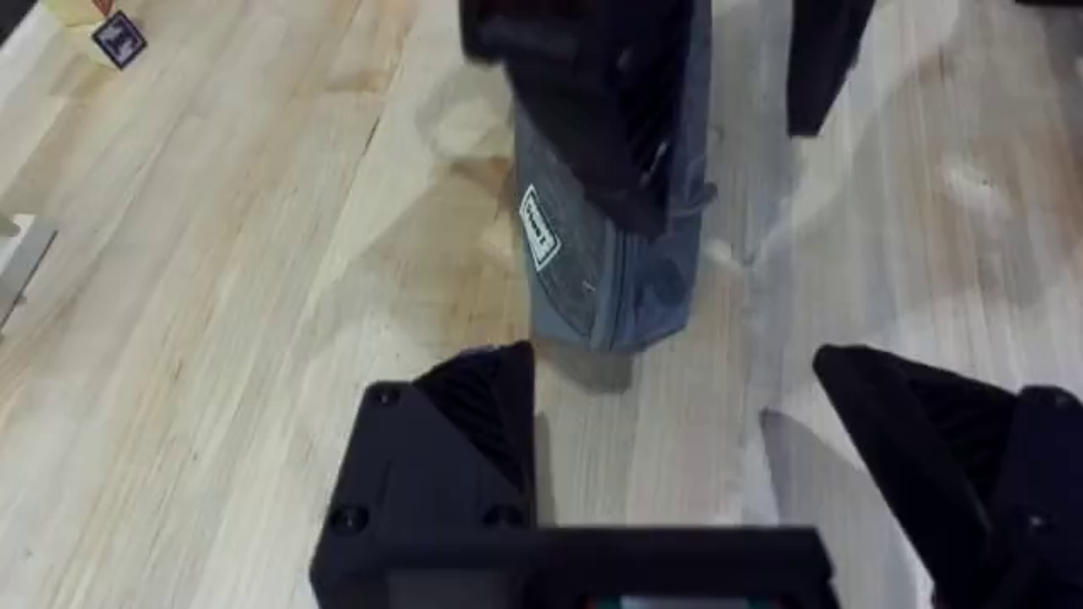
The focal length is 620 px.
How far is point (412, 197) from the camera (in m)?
0.358
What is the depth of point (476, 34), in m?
0.117
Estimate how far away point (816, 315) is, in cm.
30.1
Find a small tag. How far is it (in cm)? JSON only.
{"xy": [544, 239], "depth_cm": 28.1}
